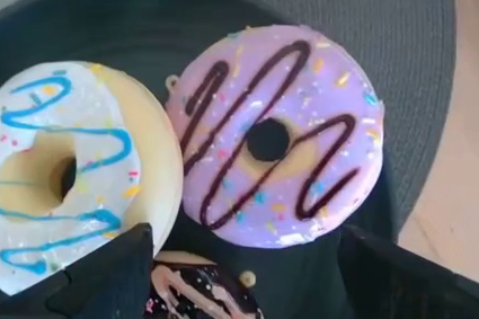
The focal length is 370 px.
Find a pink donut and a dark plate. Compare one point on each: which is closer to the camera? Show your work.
Pink donut: at (274, 107), depth ≈ 12.5 cm
Dark plate: at (141, 30), depth ≈ 15.1 cm
Compare the depths: 12.5 < 15.1
Closer: pink donut
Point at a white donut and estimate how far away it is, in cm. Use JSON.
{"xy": [71, 113], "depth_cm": 11.6}
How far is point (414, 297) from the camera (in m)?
0.071
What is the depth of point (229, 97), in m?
0.126
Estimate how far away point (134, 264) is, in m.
0.086
